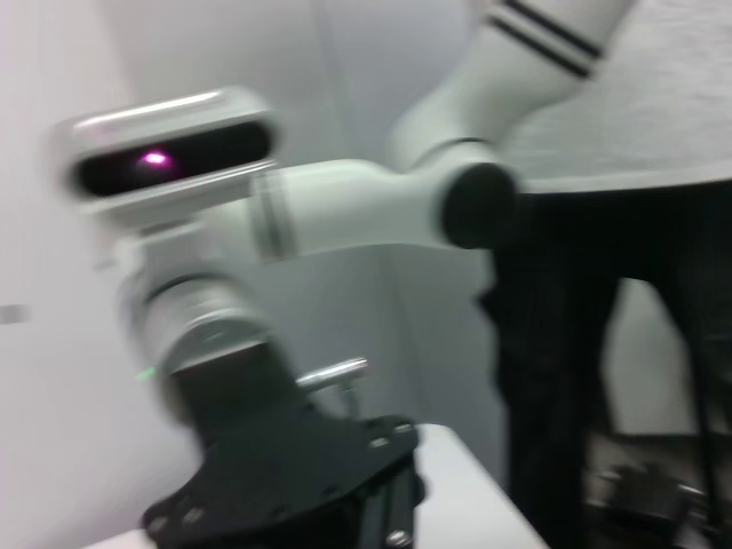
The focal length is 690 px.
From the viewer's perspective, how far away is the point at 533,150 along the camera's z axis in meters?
0.934

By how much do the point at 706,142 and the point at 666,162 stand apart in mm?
48

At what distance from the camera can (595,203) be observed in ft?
3.249

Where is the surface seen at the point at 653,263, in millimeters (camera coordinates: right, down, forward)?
(420, -20, 999)

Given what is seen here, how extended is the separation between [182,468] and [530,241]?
0.602m

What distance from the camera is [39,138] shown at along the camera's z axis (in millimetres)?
680

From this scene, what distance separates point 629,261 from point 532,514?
50.3cm

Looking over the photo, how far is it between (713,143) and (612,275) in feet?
0.923

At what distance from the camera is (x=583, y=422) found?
1.169 meters

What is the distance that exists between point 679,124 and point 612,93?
0.287 feet

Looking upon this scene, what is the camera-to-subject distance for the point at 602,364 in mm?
1169

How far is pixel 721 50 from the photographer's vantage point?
812 millimetres

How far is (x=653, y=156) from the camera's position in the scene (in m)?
0.866

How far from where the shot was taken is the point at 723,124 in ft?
2.710

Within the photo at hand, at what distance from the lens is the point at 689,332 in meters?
0.982

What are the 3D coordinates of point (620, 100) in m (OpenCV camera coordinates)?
(0.322, -0.219, 0.865)

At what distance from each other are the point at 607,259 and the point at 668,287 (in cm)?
9.4

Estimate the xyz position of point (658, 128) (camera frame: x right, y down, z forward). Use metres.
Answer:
(0.364, -0.181, 0.854)
